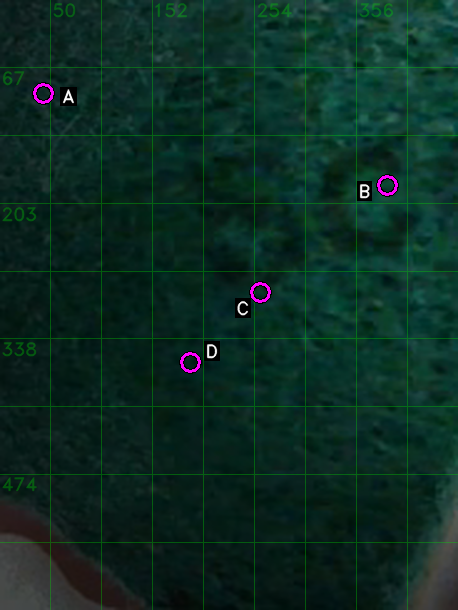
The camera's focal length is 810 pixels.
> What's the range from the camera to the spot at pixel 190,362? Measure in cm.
About 7.1 cm
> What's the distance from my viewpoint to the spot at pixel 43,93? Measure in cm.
About 7.7 cm
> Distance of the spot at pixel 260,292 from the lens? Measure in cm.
About 6.9 cm
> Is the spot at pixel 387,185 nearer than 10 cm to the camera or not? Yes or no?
Yes
